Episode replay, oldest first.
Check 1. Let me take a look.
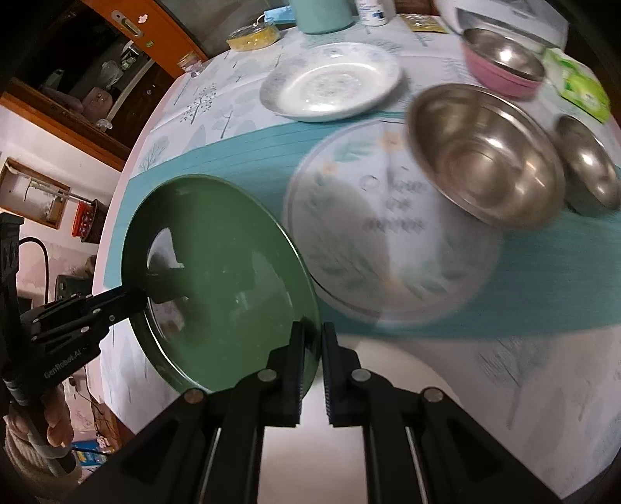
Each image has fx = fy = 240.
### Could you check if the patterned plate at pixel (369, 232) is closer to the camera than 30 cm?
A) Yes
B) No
A)

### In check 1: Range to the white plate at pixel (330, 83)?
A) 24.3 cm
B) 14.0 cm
A)

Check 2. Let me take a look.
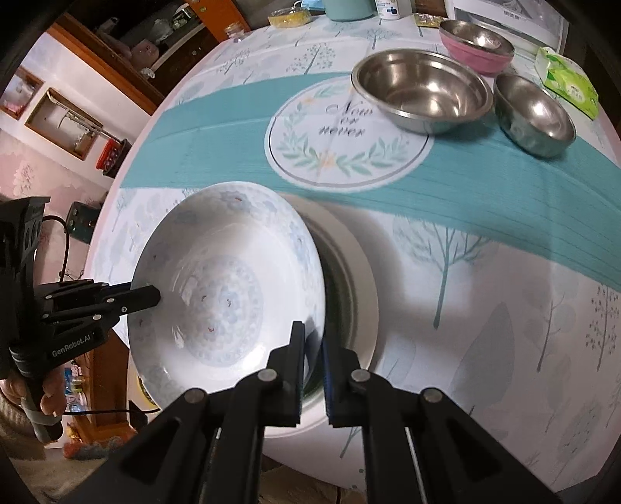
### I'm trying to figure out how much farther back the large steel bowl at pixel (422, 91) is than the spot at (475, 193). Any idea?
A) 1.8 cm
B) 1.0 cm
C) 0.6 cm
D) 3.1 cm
D)

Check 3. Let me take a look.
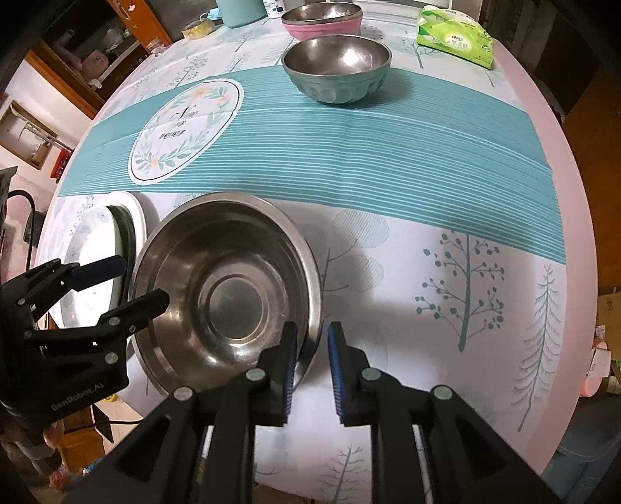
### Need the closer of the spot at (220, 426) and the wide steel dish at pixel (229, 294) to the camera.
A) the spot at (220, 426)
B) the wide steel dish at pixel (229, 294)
A)

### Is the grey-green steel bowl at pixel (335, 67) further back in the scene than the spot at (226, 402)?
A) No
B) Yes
B)

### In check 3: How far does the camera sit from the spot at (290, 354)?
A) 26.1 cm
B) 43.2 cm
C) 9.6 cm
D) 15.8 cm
C)

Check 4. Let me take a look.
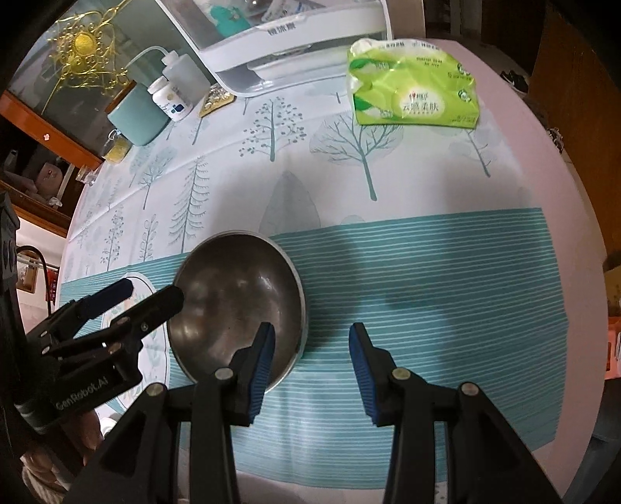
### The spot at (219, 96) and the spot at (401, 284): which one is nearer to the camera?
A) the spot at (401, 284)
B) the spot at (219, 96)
A)

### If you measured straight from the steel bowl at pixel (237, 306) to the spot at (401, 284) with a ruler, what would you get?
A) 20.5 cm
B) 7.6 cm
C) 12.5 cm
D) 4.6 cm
C)

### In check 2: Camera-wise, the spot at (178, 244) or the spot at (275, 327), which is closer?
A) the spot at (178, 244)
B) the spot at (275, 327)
B)

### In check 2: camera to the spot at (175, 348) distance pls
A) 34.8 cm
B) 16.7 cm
B)

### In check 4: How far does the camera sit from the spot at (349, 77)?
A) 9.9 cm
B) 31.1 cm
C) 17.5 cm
C)

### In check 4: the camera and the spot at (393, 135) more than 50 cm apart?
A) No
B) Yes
A)

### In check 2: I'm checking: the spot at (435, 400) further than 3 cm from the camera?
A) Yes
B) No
A)

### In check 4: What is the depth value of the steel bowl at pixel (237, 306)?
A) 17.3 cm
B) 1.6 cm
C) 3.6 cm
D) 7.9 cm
A)

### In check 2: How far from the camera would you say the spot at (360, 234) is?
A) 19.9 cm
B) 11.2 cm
A)

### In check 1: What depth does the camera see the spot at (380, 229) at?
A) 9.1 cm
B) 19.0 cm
B)

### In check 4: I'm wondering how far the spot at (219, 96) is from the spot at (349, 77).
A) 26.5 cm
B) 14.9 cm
A)

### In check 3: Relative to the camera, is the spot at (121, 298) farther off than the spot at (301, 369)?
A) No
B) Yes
B)

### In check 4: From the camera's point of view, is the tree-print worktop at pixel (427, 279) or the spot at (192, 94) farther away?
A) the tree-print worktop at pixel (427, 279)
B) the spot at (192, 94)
B)

